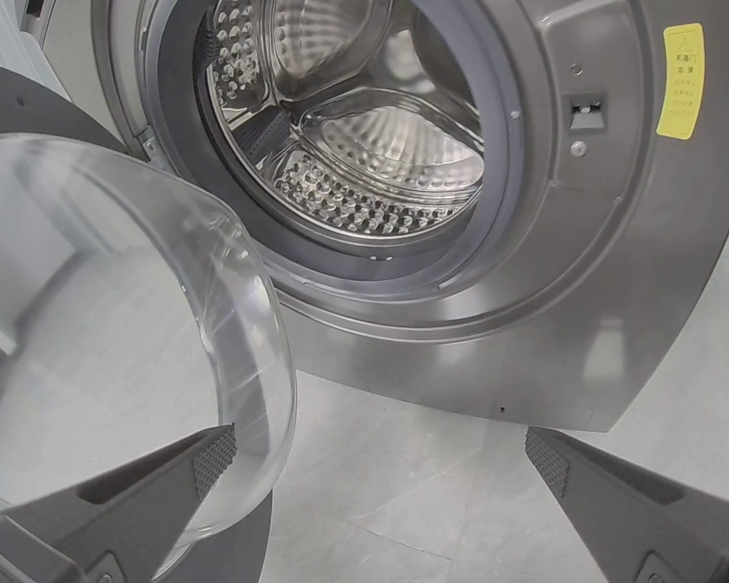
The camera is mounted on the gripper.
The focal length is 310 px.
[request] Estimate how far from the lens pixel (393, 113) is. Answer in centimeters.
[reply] 43.9 centimeters.
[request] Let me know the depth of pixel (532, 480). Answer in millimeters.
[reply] 385 millimeters.
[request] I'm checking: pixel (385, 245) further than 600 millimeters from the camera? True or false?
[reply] False.
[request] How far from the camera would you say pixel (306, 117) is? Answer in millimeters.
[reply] 509 millimeters.
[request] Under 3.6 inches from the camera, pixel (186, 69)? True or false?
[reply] False.
